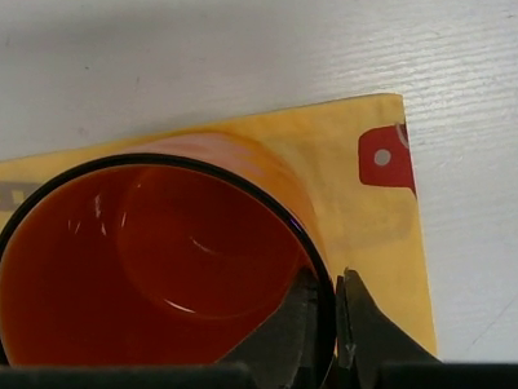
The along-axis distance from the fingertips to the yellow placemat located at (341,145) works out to 7.0 centimetres.
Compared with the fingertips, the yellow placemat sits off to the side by 0.5 centimetres right.
